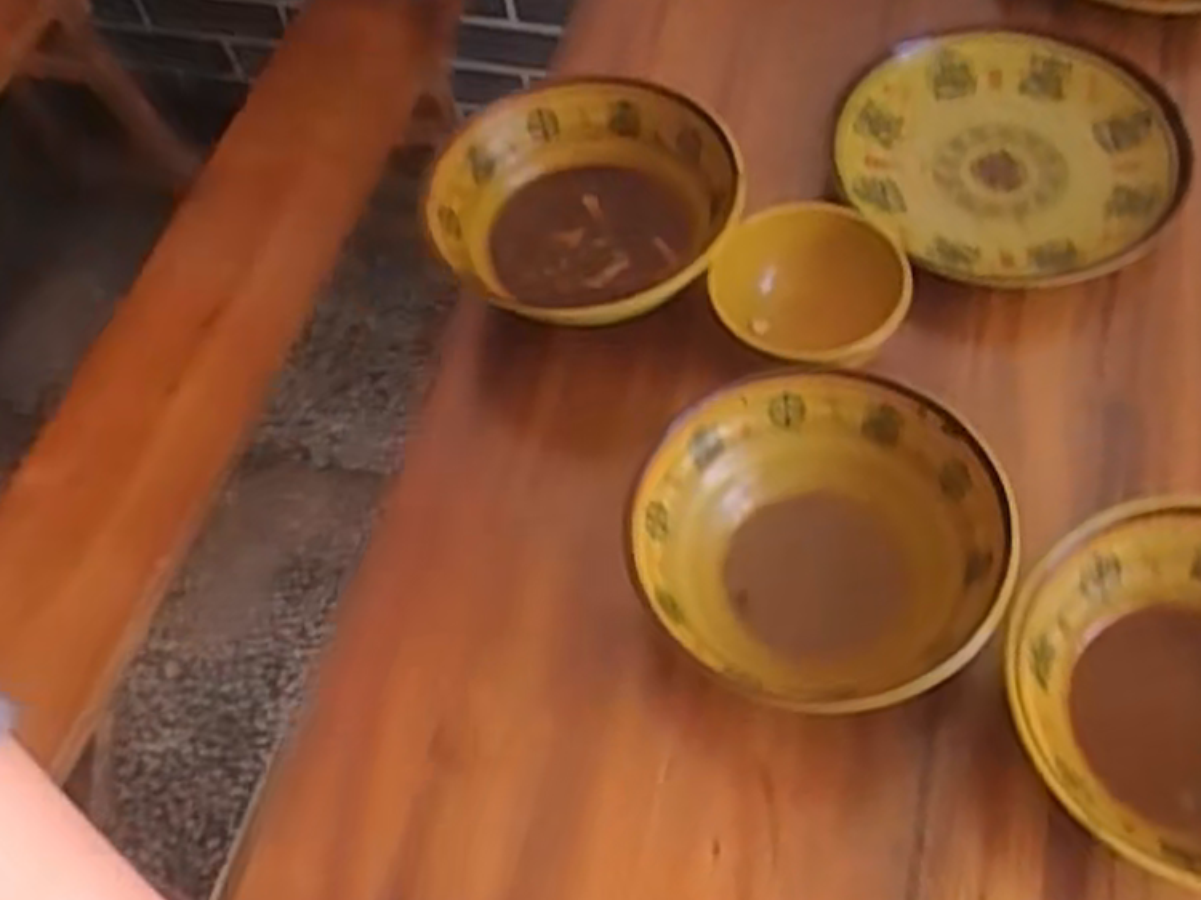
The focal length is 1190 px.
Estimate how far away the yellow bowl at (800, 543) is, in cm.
60.2
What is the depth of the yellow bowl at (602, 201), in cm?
70.8
